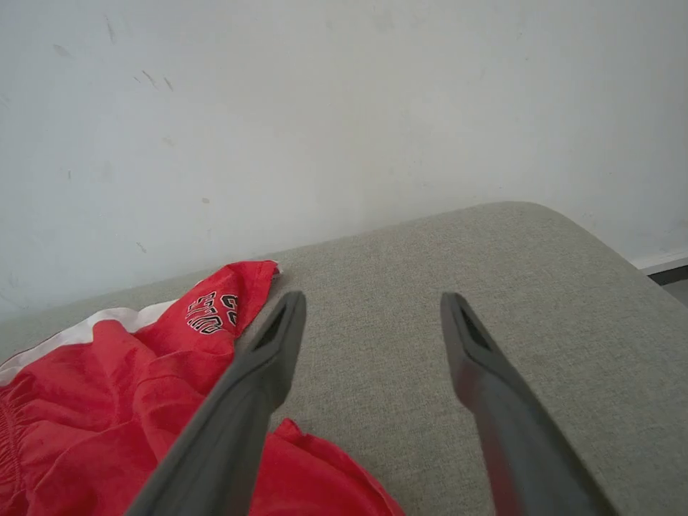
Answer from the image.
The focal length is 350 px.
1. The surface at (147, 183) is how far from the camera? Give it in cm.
49.9 centimeters from the camera.
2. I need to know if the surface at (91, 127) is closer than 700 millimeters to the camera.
yep
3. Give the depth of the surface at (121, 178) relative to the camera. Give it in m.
It's 0.493 meters away.
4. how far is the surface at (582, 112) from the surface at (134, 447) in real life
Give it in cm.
Roughly 61.7 centimeters.
